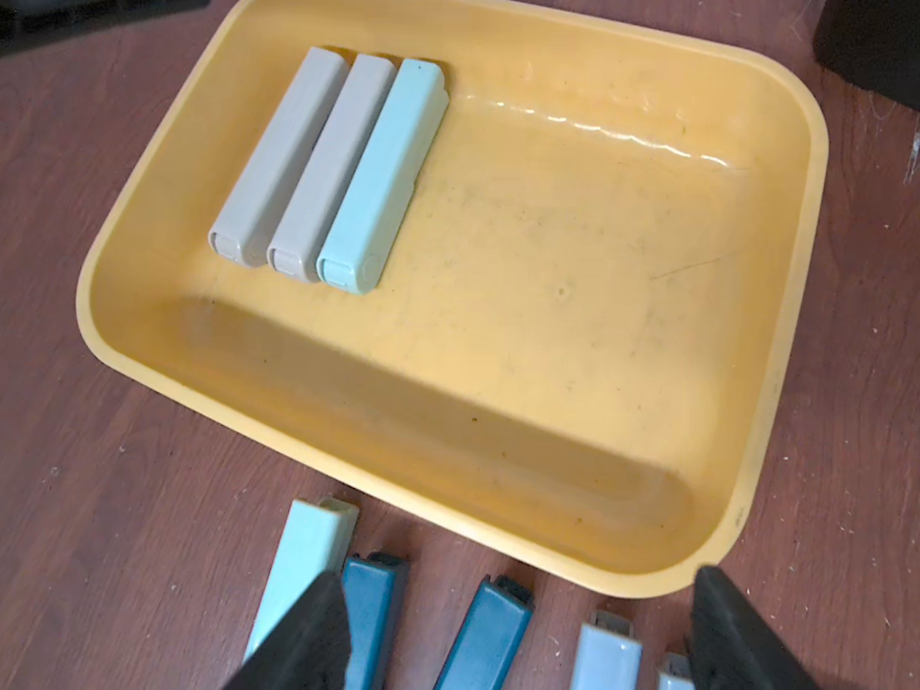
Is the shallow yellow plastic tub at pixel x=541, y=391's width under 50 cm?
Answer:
Yes
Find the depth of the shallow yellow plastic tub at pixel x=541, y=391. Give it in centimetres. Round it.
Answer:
31 cm
